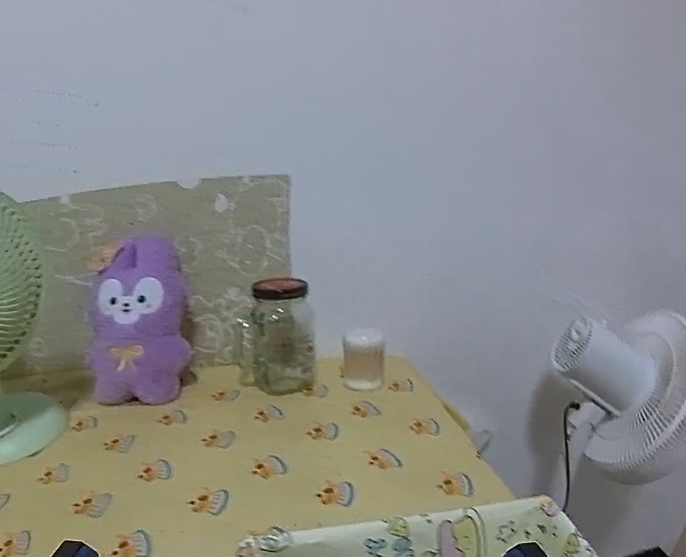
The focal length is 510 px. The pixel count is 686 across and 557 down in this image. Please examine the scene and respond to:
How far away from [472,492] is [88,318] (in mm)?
572

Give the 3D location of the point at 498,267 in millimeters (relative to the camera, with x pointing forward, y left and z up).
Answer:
(793, -248, 25)

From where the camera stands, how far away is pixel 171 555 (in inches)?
13.36

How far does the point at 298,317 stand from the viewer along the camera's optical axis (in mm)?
630

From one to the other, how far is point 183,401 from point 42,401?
19.3 cm

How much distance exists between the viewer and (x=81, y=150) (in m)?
0.629

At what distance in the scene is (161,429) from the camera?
21.39 inches

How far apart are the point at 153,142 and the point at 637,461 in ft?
2.663

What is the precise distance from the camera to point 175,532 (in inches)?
14.48

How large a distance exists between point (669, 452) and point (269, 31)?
80.2 centimetres

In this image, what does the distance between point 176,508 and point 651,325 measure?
0.753 meters

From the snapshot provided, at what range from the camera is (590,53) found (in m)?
0.748

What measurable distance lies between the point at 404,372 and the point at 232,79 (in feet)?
1.576

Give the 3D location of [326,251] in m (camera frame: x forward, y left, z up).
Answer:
(0.733, 0.023, 0.039)

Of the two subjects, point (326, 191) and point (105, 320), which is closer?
point (105, 320)

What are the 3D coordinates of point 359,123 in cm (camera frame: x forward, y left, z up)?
(70.5, -2.5, 22.5)

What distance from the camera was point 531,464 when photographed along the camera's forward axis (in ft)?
2.947

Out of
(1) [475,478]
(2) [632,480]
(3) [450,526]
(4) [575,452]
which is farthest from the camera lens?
(4) [575,452]

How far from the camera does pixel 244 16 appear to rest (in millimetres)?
640

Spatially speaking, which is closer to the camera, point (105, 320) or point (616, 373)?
point (105, 320)

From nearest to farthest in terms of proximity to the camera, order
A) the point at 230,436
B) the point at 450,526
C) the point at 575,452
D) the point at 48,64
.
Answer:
1. the point at 450,526
2. the point at 230,436
3. the point at 48,64
4. the point at 575,452

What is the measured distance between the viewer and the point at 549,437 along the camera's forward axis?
890mm
